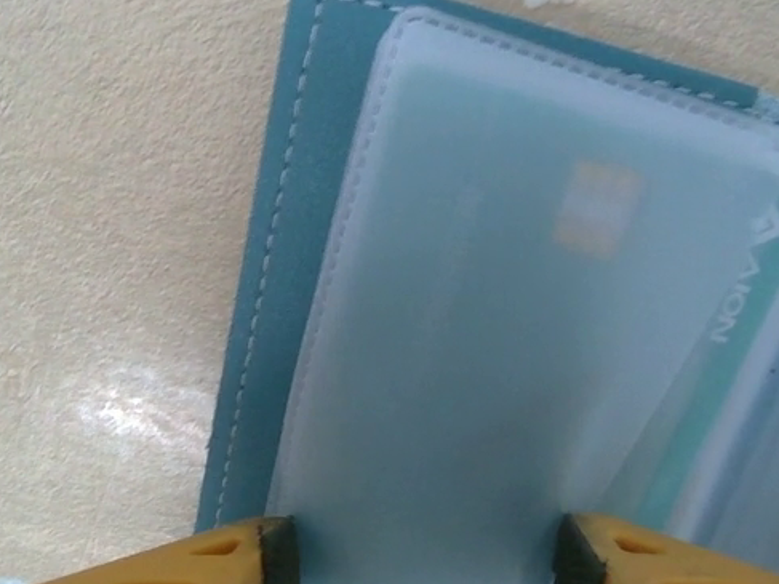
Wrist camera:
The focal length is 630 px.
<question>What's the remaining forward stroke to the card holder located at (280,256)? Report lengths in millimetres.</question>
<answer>13mm</answer>
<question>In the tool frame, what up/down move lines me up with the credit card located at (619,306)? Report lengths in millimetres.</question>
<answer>36mm up</answer>
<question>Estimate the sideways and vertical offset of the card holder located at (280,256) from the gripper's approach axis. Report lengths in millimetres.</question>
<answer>21mm to the left / 41mm up</answer>
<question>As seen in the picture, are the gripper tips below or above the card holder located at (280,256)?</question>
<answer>below</answer>
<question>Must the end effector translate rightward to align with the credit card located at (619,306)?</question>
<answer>yes</answer>
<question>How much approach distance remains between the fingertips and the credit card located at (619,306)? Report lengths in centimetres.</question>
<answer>0.7cm</answer>
